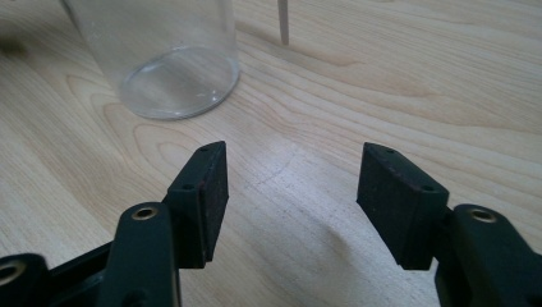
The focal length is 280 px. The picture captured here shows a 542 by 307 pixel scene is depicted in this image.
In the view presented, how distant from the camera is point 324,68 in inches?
7.26

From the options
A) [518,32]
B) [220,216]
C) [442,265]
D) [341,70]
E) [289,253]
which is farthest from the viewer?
[518,32]

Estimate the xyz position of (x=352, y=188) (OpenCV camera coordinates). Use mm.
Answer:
(39, 16, 132)

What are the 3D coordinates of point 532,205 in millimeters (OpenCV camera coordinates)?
(120, 23, 126)

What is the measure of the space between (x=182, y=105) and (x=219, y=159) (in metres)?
0.075

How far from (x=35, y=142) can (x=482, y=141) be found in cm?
24.4

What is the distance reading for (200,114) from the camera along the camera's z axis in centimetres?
16.2

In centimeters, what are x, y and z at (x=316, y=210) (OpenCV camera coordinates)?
(2.1, 2.5, 12.6)

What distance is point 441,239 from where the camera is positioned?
7.1 centimetres

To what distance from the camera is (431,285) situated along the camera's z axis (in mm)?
107

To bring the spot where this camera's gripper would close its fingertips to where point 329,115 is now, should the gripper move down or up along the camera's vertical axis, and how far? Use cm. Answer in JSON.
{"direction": "up", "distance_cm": 3.0}

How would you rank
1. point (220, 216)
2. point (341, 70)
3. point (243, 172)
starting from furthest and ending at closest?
point (341, 70) > point (243, 172) > point (220, 216)

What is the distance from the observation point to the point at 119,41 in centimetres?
12.0

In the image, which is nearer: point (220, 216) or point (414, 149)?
point (220, 216)

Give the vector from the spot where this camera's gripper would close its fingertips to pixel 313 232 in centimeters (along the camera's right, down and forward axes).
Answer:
(1.0, 2.5, 0.8)

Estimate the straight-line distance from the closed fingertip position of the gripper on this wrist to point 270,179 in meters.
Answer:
0.025

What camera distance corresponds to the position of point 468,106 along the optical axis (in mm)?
162

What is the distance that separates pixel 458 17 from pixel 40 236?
0.306 meters

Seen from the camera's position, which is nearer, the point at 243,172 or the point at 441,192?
the point at 441,192

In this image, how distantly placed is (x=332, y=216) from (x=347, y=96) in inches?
3.12

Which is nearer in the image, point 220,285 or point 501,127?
point 220,285

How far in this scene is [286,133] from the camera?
15.2cm

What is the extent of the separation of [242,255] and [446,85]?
16.0 centimetres

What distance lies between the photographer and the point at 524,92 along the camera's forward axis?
168mm

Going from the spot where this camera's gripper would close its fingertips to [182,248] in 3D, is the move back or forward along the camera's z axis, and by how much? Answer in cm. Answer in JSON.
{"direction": "back", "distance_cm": 3.8}

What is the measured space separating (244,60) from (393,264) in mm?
151

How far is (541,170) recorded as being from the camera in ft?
0.446
